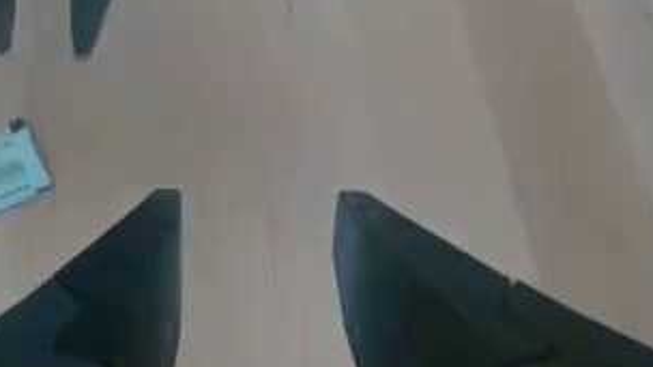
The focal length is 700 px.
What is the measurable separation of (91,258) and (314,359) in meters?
0.171

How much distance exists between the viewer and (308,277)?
255 mm

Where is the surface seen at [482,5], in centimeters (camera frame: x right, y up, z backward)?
(6.5, 7.7, -31.3)

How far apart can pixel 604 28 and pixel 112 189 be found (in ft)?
0.706

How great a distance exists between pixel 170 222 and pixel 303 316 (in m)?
0.158

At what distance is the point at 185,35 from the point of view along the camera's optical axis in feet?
0.949

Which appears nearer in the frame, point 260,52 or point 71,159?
point 71,159

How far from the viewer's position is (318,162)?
0.273 meters

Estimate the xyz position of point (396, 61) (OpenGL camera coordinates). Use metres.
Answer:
(0.028, 0.051, -0.296)

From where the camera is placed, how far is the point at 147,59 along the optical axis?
0.927 ft

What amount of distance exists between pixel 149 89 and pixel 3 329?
22.3 centimetres

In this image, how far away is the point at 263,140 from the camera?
274 mm

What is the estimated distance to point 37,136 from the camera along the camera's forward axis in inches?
10.33

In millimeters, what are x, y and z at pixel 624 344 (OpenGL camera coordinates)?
(27, -15, -72)

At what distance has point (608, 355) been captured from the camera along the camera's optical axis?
69 millimetres

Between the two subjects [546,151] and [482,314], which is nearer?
[482,314]

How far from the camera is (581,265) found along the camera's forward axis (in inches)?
10.63

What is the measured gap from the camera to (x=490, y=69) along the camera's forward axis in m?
0.300

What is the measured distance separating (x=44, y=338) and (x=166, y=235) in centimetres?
3.1

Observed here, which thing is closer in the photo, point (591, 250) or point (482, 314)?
point (482, 314)

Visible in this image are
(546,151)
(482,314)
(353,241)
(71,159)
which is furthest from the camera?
(546,151)

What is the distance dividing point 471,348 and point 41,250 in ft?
0.684

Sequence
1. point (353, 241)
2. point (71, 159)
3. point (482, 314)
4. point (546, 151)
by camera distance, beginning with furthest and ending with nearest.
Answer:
point (546, 151) > point (71, 159) > point (353, 241) > point (482, 314)
